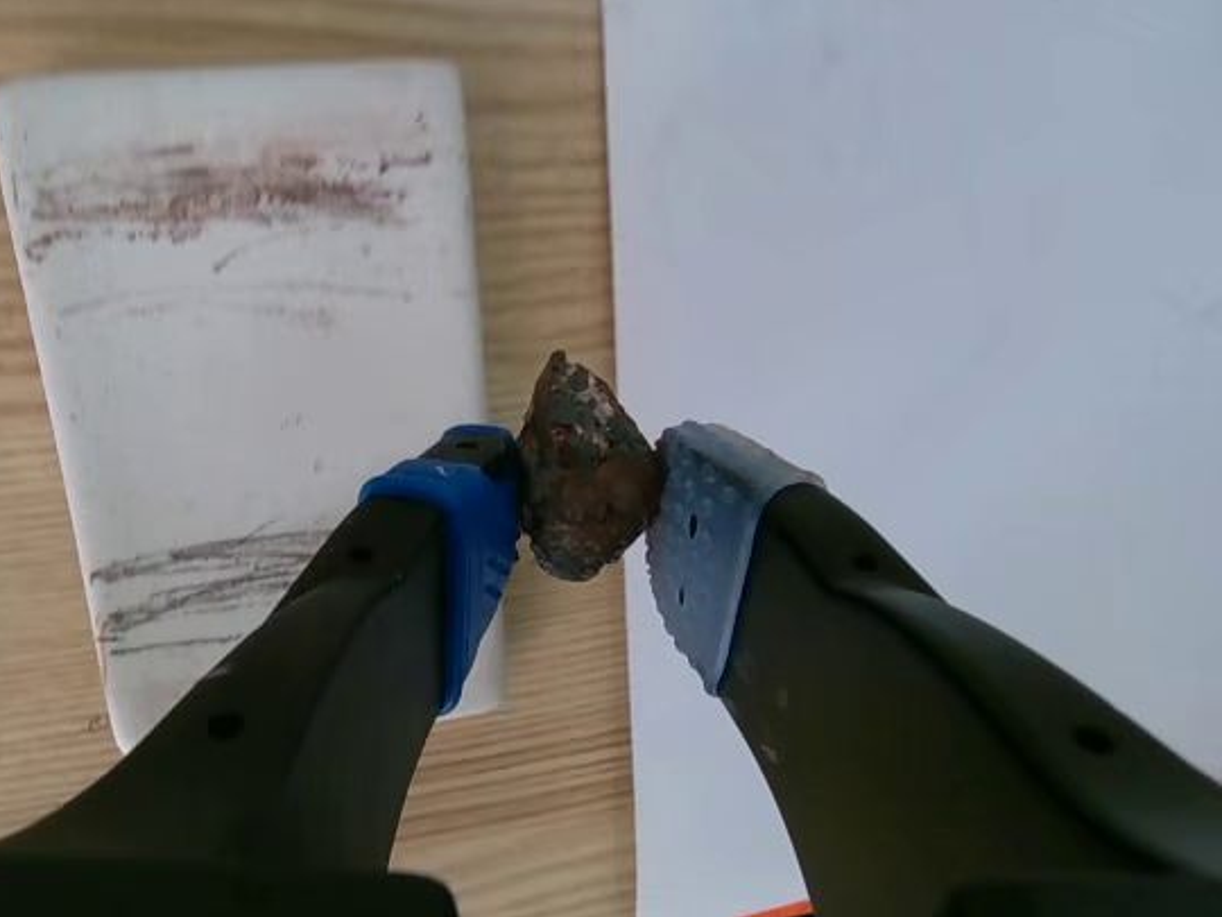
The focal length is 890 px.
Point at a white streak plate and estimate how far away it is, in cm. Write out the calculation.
Position in the image: (238, 358)
Edges: (51, 419), (480, 351)
Size in the image = √((480 - 51)² + (419 - 351)²) = 434 px
Actual size ≈ 5.8 cm
Depth = focal length · actual size / size in the image = 890 · 5.8 / 434 = 11.9 cm
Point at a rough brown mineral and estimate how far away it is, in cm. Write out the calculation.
Position in the image: (582, 476)
Edges: (528, 410), (625, 549)
Size in the image = √((625 - 528)² + (549 - 410)²) = 169 px
Actual size ≈ 2.5 cm
Depth = focal length · actual size / size in the image = 890 · 2.5 / 169 = 13.2 cm
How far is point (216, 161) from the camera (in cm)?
11.2
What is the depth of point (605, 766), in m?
0.165
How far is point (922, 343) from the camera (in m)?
0.153
